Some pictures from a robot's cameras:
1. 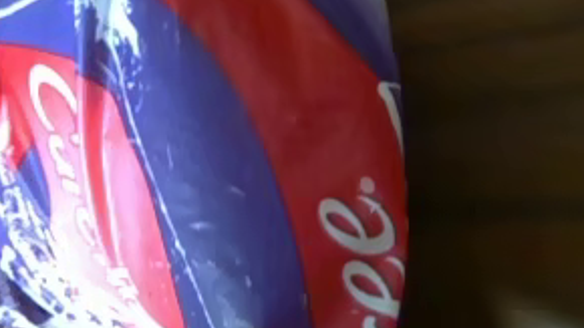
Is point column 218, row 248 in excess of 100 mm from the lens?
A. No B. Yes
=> A
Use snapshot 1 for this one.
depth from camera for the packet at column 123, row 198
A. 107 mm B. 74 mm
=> B
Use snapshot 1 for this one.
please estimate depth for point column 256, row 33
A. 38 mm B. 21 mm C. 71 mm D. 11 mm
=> C
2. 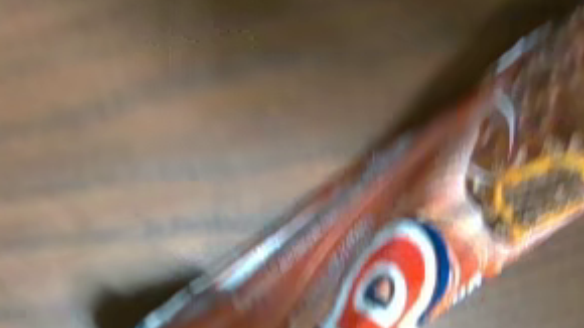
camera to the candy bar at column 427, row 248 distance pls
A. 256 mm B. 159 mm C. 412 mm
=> B
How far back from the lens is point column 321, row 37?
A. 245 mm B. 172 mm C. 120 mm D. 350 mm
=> B
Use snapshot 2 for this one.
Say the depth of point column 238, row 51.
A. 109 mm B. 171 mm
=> B
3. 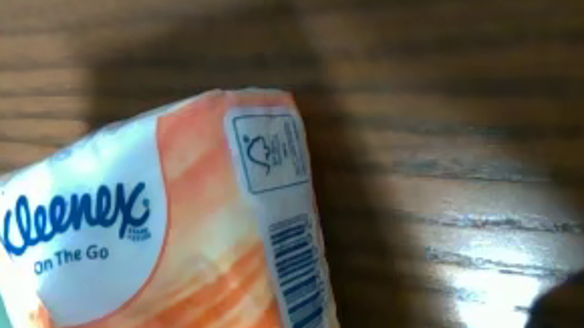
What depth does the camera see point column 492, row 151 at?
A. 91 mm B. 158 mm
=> A
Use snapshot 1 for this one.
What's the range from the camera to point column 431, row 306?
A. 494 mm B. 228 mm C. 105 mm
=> C
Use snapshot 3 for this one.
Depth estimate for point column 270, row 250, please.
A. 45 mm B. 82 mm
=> B
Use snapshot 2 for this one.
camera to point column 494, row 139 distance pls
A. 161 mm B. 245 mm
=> A
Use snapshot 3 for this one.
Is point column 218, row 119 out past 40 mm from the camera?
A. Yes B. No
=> A
